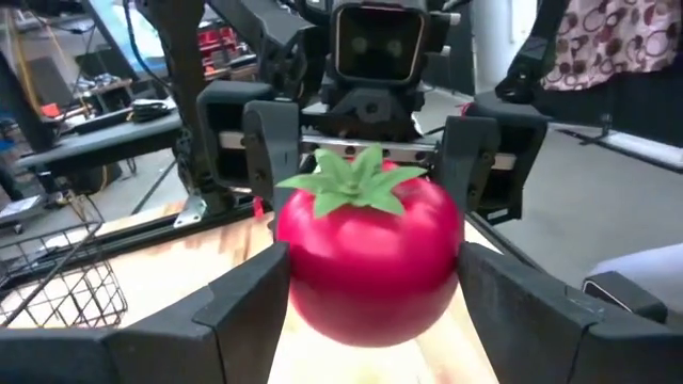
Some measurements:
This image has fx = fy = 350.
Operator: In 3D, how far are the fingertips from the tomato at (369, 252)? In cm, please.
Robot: 1.2 centimeters
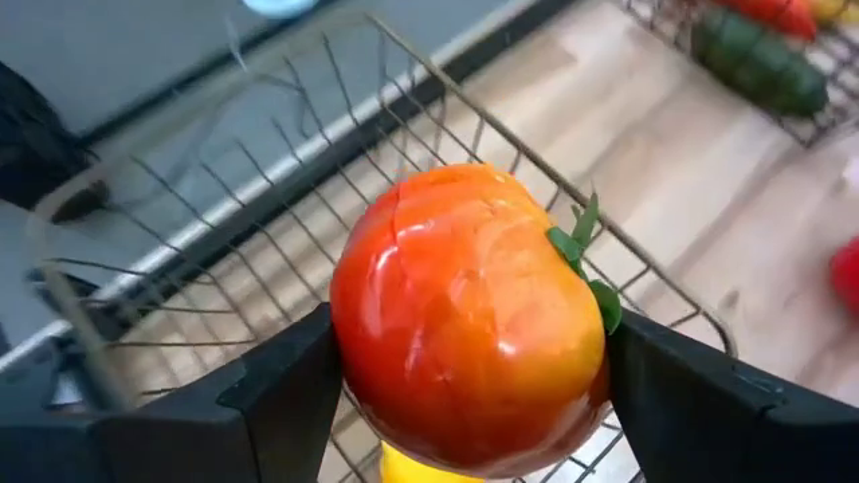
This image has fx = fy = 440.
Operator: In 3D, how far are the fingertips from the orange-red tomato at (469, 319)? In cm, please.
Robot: 3.1 centimeters
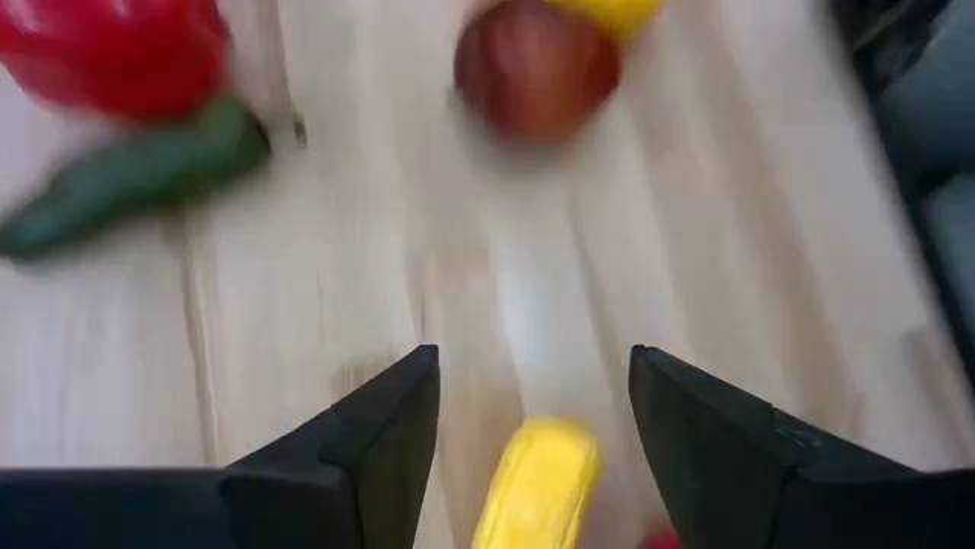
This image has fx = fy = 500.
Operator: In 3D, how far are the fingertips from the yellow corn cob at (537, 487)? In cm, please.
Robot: 10.6 centimeters
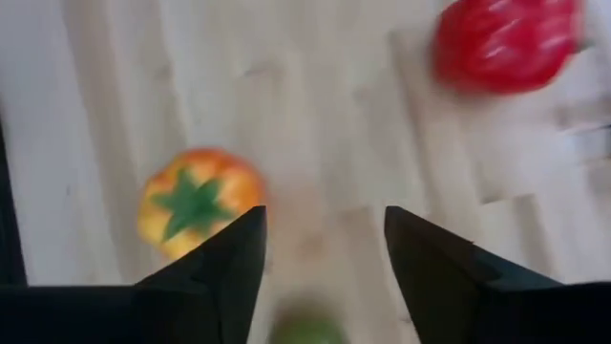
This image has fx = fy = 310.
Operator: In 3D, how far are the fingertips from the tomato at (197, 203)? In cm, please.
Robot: 10.3 centimeters
